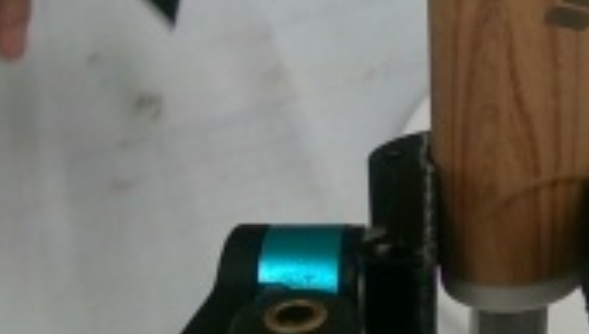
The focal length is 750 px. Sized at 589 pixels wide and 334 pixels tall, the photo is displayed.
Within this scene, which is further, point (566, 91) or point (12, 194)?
point (12, 194)

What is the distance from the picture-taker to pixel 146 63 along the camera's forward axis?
466 mm

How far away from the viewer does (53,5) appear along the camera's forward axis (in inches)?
19.89

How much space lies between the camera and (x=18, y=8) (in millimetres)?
344

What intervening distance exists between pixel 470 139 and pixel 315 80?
370mm

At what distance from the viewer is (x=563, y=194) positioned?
79 mm

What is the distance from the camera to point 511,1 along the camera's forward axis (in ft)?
0.249

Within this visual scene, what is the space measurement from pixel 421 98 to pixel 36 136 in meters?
0.213

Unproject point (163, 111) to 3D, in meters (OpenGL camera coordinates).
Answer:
(-0.071, 0.031, -0.442)

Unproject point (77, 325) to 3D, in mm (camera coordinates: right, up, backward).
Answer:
(-97, -73, -366)

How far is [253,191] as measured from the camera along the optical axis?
1.320ft

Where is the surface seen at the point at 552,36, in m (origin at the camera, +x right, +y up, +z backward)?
(0.027, 0.014, -0.076)

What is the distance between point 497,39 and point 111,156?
368mm

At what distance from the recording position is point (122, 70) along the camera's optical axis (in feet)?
1.525

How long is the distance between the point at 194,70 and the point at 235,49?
0.092 ft

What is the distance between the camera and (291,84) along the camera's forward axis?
0.445 m

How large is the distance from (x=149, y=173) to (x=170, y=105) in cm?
4.9

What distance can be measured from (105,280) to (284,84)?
14.8cm

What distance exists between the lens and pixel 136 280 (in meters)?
0.377
